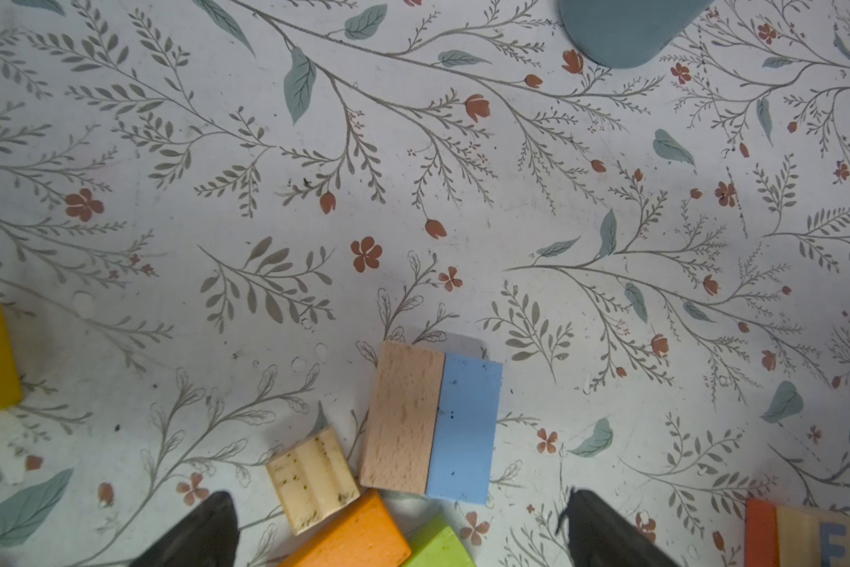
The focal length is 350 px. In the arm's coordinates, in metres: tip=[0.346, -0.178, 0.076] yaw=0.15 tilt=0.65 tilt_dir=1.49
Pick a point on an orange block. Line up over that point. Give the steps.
Orange block: at (335, 560)
Where the gripper would land: (379, 460)
Gap right in the image ≈ -0.018 m
Gap up in the image ≈ -0.036 m
Image right, in the arm's axes = (cos(yaw), sin(yaw)) = (cos(0.15), sin(0.15)) = (0.989, 0.149)
Image up, in the arm's axes = (-sin(yaw), cos(yaw)) = (-0.149, 0.989)
Move = gap right × image right + gap up × image up = -0.018 × (0.989, 0.149) + (-0.036) × (-0.149, 0.989) = (-0.012, -0.038) m
Target = tip + move = (0.346, -0.178) + (-0.012, -0.038) = (0.334, -0.216) m
Length of the move = √((-0.012)² + (-0.038)²) = 0.040 m
Already lined up (within 0.02 m)? 0.040 ≥ 0.02, so no
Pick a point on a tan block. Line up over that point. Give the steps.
Tan block: at (403, 416)
Where the gripper would land: (379, 460)
Gap right in the image ≈ 0.011 m
Gap up in the image ≈ 0.017 m
Image right, in the arm's axes = (cos(yaw), sin(yaw)) = (cos(0.15), sin(0.15)) = (0.989, 0.149)
Image up, in the arm's axes = (-sin(yaw), cos(yaw)) = (-0.149, 0.989)
Move = gap right × image right + gap up × image up = 0.011 × (0.989, 0.149) + 0.017 × (-0.149, 0.989) = (0.008, 0.018) m
Target = tip + move = (0.346, -0.178) + (0.008, 0.018) = (0.354, -0.160) m
Length of the move = √(0.008² + 0.018²) = 0.01970 m
Already lined up (within 0.02 m)? 0.01970 < 0.02, so yes
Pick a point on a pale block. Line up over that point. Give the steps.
Pale block: at (314, 477)
Where the gripper would land: (379, 460)
Gap right in the image ≈ -0.027 m
Gap up in the image ≈ -0.005 m
Image right, in the arm's axes = (cos(yaw), sin(yaw)) = (cos(0.15), sin(0.15)) = (0.989, 0.149)
Image up, in the arm's axes = (-sin(yaw), cos(yaw)) = (-0.149, 0.989)
Move = gap right × image right + gap up × image up = -0.027 × (0.989, 0.149) + (-0.005) × (-0.149, 0.989) = (-0.026, -0.009) m
Target = tip + move = (0.346, -0.178) + (-0.026, -0.009) = (0.320, -0.187) m
Length of the move = √((-0.026)² + (-0.009)²) = 0.028 m
Already lined up (within 0.02 m)? 0.028 ≥ 0.02, so no
